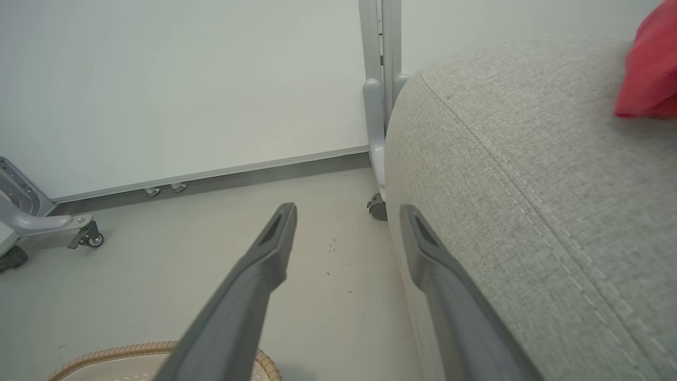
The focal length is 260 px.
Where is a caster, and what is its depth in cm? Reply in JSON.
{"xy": [377, 204], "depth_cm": 53.7}
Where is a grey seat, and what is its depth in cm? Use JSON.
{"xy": [537, 178], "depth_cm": 12.8}
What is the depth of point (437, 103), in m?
0.226
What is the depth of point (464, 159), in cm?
17.1
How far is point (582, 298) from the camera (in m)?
0.093
